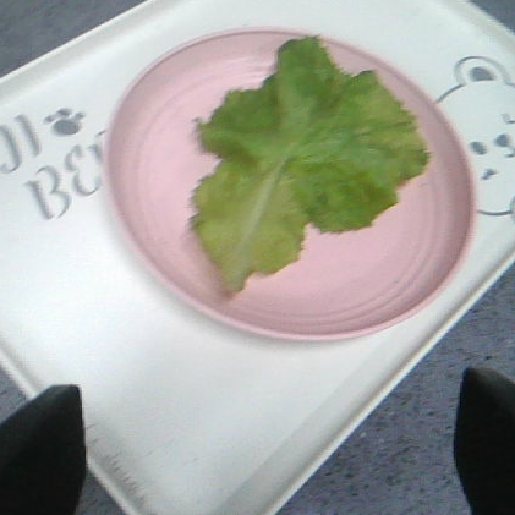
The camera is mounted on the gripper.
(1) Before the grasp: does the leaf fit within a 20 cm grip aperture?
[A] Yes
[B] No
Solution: A
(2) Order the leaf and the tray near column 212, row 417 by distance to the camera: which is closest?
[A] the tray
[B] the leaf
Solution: A
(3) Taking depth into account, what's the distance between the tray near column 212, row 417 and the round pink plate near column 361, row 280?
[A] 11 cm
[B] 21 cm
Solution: A
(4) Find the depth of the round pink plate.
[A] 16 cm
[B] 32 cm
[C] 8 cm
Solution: B
